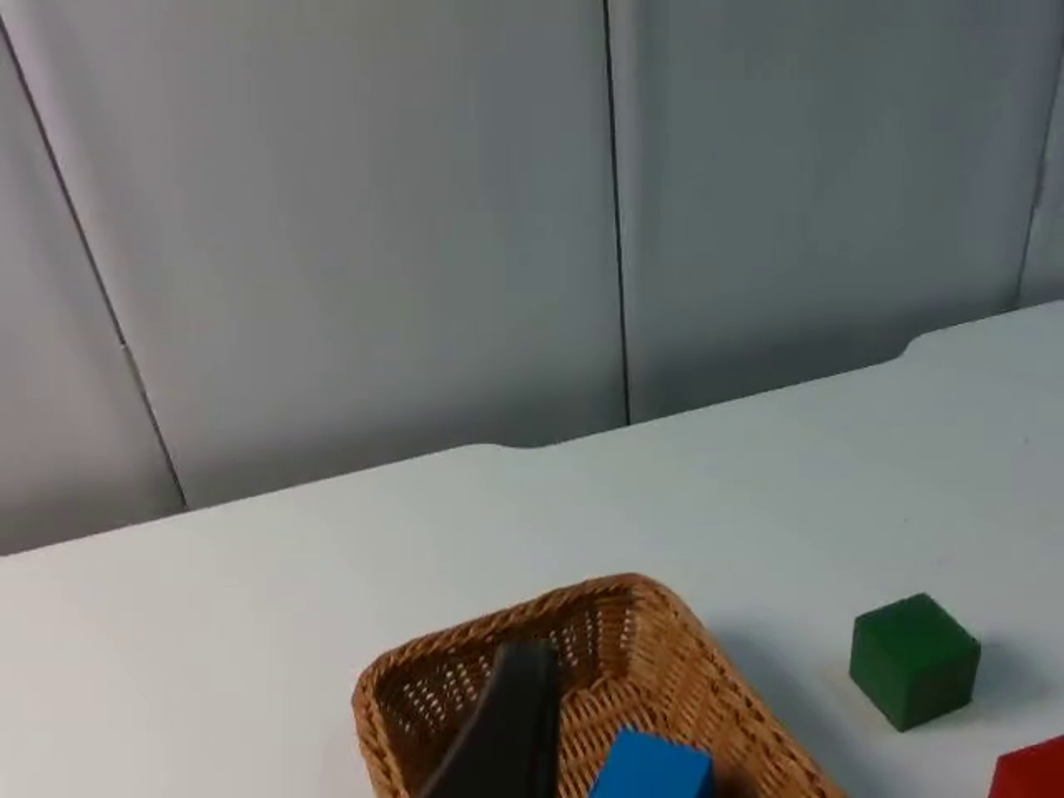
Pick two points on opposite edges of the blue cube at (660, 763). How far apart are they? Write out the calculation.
Actual span ≈ 5.1 cm
Opposite edges: (605, 763), (710, 763)
Apparent span = 710 − 605 = 105 px
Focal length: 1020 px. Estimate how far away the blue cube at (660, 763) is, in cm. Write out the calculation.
Depth = focal length × actual span ÷ apparent span = 1020 × 5.1 ÷ 105 = 49.5 cm
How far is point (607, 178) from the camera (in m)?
0.826
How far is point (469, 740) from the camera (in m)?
0.088
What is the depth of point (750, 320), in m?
0.935
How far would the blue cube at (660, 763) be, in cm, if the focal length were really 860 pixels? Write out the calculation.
Depth = focal length × actual span ÷ apparent span = 860 × 5.1 ÷ 105 = 41.8 cm
